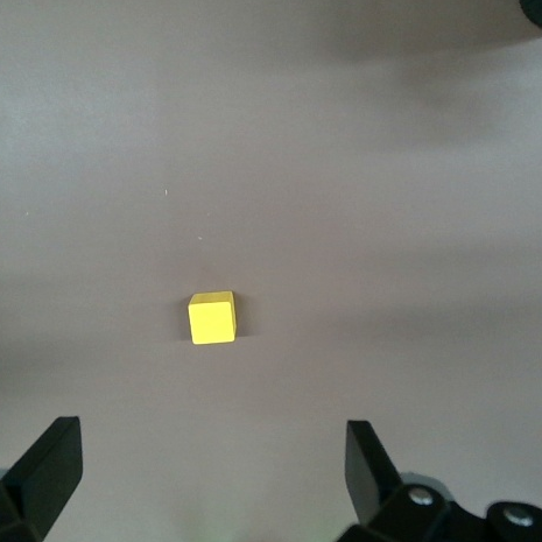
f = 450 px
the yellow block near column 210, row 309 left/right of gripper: left
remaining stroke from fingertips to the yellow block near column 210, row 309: 34.8 centimetres
